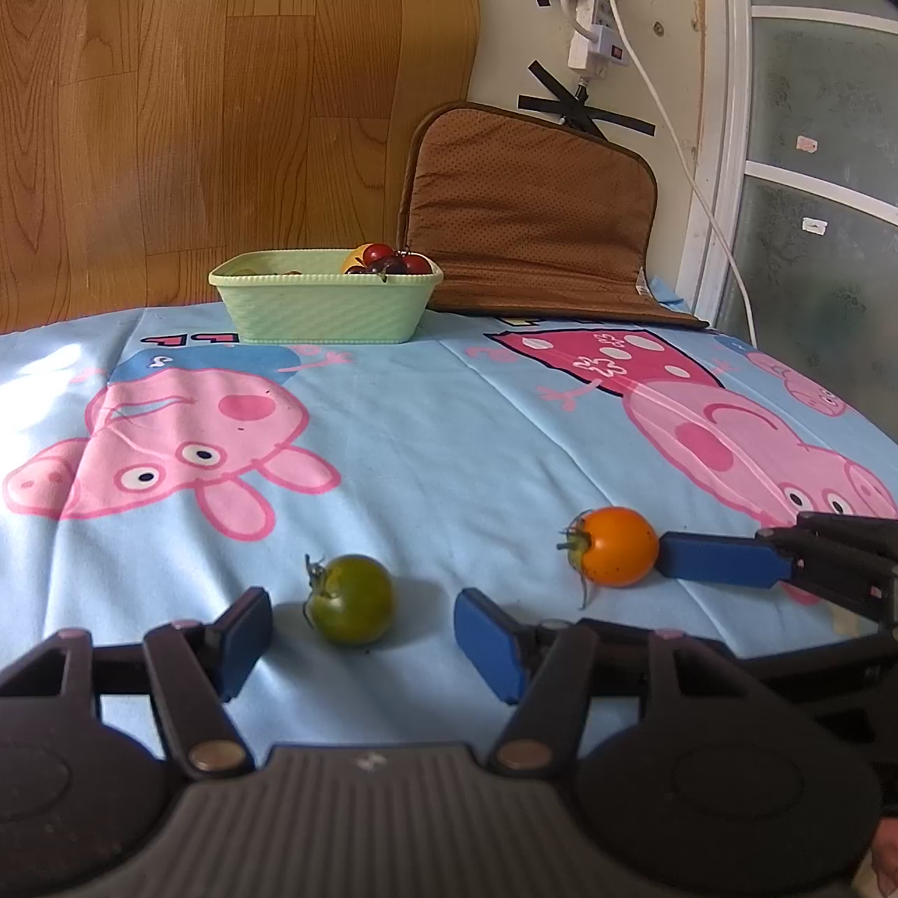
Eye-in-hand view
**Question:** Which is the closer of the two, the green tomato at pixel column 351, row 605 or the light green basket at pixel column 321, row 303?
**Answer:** The green tomato is the nearer one.

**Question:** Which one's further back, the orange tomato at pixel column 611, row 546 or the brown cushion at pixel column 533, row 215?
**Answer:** The brown cushion, I'd say.

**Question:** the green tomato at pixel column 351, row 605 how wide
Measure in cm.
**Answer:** 2.5cm, roughly.

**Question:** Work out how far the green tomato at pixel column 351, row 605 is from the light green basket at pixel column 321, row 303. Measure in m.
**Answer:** Around 0.257m, point to point.

